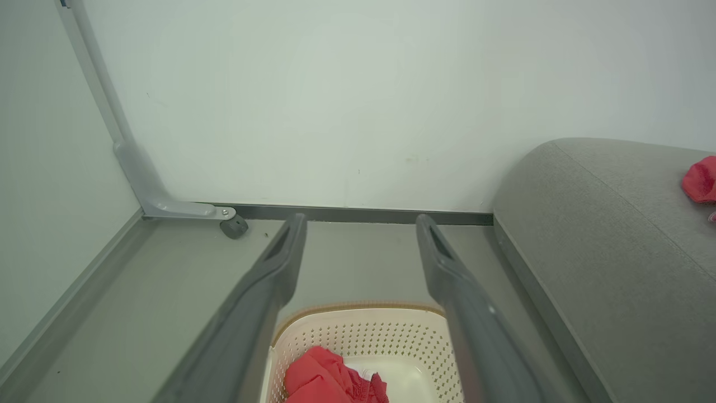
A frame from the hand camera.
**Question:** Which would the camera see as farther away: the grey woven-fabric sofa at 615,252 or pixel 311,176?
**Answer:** That's pixel 311,176.

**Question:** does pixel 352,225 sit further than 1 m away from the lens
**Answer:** No.

